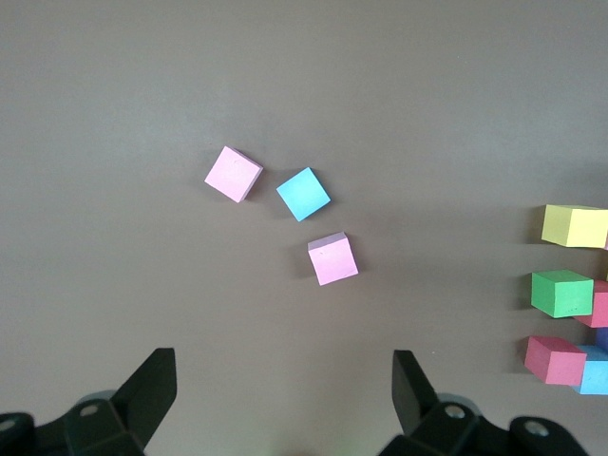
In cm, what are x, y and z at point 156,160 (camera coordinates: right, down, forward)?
(-24.6, -11.8, 59.9)

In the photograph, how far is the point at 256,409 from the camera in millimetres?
680

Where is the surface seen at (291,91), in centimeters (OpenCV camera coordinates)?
(-2.5, -22.3, 58.3)

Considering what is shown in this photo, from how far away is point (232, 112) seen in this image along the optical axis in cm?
58.7

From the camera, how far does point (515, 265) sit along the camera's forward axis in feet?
2.09

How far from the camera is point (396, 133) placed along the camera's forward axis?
59.6 centimetres

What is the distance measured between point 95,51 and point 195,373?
0.56 meters

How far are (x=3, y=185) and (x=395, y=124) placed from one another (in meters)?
0.65

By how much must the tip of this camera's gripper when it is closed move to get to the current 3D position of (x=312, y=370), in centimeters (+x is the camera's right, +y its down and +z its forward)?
(2.0, 19.0, 50.3)

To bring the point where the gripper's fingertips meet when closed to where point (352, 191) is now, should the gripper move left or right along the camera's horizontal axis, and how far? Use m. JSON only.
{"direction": "right", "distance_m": 0.086}

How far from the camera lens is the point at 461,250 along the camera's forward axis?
24.85 inches

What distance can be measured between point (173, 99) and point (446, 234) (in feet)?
1.65

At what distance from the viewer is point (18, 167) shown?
0.60 meters

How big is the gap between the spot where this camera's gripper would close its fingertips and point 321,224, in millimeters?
464

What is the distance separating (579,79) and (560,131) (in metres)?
0.08

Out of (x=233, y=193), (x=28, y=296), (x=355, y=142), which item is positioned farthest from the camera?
(x=28, y=296)

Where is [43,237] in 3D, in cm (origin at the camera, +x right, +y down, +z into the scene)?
(-44.7, 0.8, 61.9)

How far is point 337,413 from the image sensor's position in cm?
68.3

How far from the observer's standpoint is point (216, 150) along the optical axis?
0.60 meters

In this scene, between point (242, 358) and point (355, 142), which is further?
point (242, 358)

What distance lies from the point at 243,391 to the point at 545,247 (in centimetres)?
59.5

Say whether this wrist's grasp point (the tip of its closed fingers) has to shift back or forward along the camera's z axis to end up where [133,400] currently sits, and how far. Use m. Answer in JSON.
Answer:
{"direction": "back", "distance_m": 0.049}

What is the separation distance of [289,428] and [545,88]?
0.74m

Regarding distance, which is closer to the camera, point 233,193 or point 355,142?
point 233,193

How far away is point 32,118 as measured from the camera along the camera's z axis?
58.5 centimetres

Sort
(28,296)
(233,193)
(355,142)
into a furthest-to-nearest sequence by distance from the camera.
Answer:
(28,296) → (355,142) → (233,193)

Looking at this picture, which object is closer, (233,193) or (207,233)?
(233,193)
